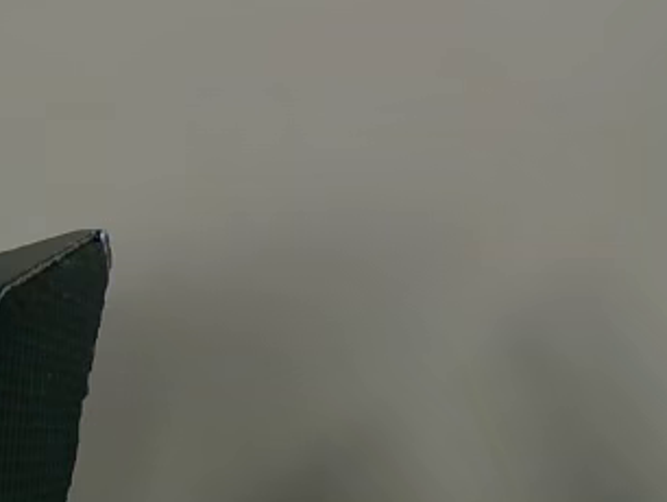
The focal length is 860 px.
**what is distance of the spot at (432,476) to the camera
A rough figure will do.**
The spot at (432,476) sits about 12 centimetres away.

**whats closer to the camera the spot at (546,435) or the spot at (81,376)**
The spot at (81,376) is nearer the lens.

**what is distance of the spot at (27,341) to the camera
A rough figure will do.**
It's 8 centimetres away.

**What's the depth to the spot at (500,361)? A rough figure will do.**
Estimated at 13 centimetres.

